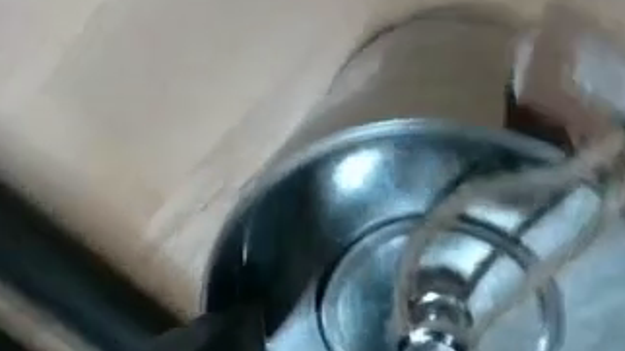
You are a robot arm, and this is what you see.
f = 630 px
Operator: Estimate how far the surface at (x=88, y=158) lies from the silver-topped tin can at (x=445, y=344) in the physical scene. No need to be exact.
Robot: ~15 cm
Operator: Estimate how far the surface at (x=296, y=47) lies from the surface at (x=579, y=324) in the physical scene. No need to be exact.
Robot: ~11 cm
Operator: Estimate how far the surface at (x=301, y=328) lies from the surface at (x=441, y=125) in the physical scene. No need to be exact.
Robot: ~5 cm
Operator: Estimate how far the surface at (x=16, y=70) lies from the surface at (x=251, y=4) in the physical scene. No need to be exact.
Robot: ~8 cm
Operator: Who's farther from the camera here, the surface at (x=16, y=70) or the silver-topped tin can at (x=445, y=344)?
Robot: The surface at (x=16, y=70)
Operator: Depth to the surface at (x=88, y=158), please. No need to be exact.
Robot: ~21 cm
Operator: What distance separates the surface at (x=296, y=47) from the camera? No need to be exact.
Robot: ~18 cm
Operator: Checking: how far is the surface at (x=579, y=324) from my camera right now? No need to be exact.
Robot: ~10 cm
